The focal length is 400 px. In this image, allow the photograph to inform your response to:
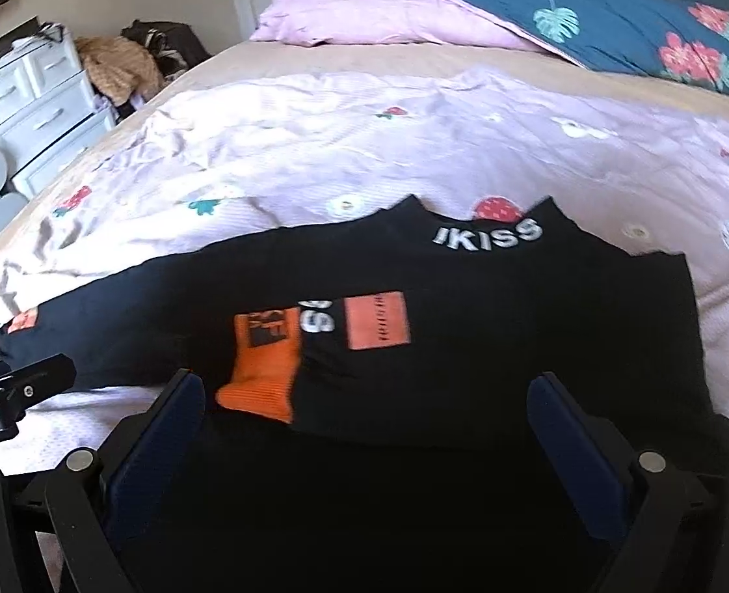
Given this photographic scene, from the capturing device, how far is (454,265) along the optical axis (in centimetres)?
31.3

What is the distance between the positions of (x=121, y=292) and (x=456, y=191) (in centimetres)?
35.2

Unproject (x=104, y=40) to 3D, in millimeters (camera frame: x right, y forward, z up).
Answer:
(-1242, 1289, 1173)

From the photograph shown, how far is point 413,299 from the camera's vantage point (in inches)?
11.53

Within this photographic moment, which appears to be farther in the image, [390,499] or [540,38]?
[540,38]

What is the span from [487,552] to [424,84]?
0.656m

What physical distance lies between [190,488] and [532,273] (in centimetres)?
28.5

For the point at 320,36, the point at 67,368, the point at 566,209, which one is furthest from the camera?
the point at 320,36

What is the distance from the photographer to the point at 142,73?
1345mm

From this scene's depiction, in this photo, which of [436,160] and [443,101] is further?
[443,101]

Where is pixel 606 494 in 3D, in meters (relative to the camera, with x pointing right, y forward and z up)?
(0.049, 0.064, -0.042)

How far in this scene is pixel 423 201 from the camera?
0.393 m

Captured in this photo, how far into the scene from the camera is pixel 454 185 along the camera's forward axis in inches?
15.92

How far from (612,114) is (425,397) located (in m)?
0.533

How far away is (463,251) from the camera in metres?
0.324

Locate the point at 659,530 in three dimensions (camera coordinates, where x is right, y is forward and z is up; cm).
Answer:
(5.0, 4.5, -4.2)

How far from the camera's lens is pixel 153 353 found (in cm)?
27.6

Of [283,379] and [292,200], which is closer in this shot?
[283,379]

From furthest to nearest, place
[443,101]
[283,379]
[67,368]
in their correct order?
[443,101], [283,379], [67,368]

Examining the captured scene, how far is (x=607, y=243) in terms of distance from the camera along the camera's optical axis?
30.7 cm

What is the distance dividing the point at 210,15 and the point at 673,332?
10.953 feet

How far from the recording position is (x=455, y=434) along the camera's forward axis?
0.712 ft

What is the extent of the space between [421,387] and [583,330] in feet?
0.401
